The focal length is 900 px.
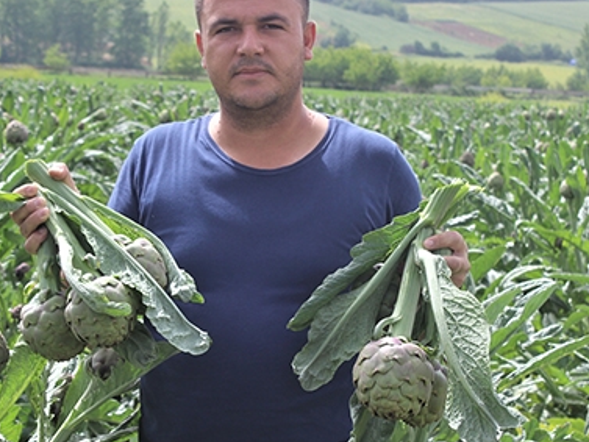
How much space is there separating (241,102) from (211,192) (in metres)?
0.22

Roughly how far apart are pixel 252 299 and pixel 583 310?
124cm

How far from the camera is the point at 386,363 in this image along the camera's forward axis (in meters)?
1.12

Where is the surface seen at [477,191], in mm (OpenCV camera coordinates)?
(320, -52, 1607)

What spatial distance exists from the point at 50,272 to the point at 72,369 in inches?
28.0

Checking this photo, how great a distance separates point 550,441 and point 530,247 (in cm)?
219

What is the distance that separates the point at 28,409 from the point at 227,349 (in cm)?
46

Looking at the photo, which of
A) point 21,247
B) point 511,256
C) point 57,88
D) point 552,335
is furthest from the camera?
point 57,88

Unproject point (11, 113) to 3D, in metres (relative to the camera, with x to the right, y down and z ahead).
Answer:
(-2.36, -0.90, 7.40)

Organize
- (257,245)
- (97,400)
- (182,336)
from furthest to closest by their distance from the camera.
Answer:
(257,245) > (97,400) > (182,336)

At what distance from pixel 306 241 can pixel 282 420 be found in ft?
1.33

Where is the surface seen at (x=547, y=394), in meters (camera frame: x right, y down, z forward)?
(0.94, 0.65, 3.45)

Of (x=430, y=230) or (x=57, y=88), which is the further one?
(x=57, y=88)

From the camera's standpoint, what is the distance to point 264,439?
6.64 ft

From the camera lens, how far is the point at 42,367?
1.68 m

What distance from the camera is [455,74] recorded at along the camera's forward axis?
61660mm

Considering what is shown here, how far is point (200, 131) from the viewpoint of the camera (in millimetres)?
2278

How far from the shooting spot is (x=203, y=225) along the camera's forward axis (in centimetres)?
205

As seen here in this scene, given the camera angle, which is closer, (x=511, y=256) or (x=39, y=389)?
(x=39, y=389)

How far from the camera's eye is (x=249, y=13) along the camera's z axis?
2018 mm

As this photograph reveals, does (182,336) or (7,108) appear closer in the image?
(182,336)

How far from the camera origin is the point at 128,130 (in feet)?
21.1

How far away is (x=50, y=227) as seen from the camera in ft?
4.58
